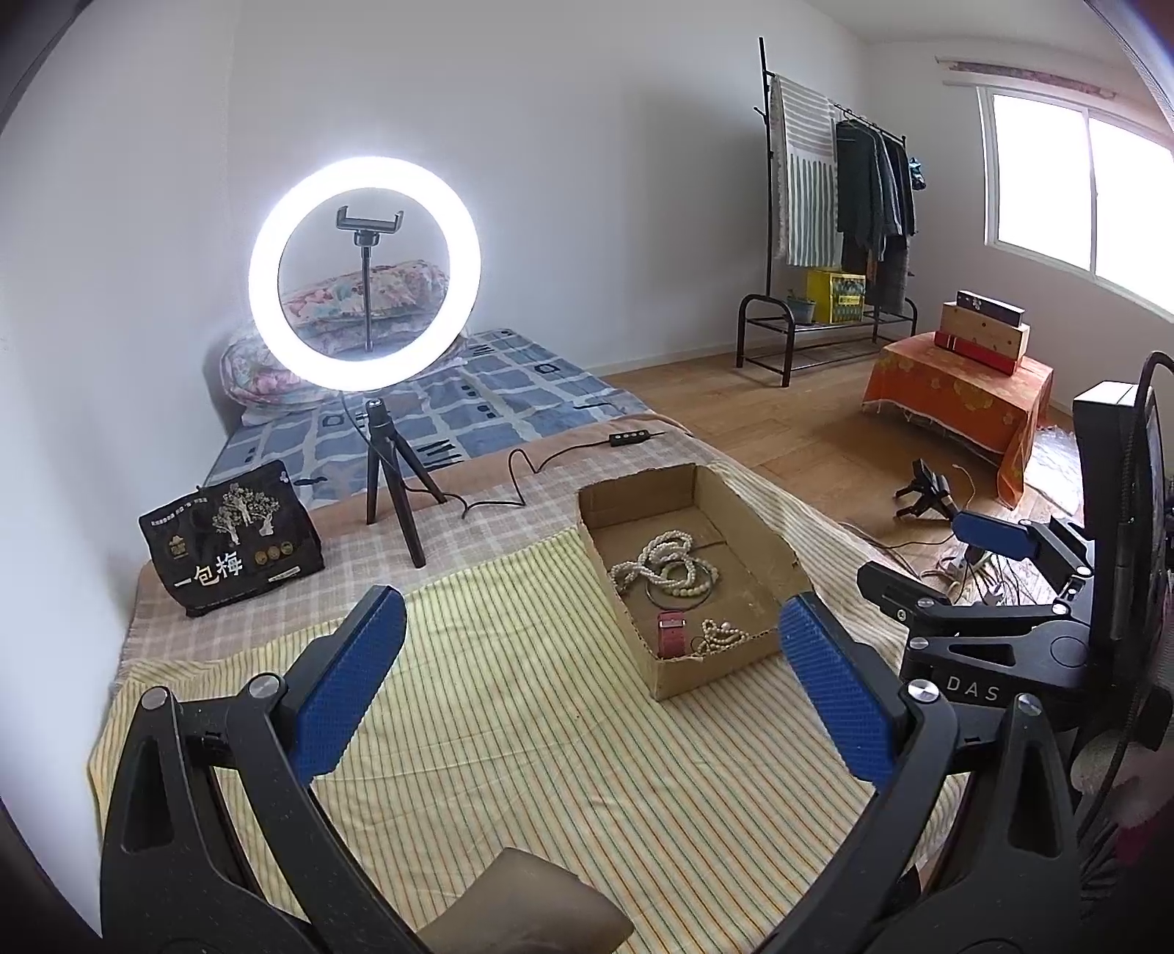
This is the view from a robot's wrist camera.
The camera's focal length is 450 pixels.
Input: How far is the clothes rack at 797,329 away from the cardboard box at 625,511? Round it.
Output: 173 cm
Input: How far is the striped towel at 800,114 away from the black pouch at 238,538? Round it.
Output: 244 cm
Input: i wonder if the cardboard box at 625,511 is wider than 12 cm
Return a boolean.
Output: true
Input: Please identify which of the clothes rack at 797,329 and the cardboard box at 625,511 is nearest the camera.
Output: the cardboard box
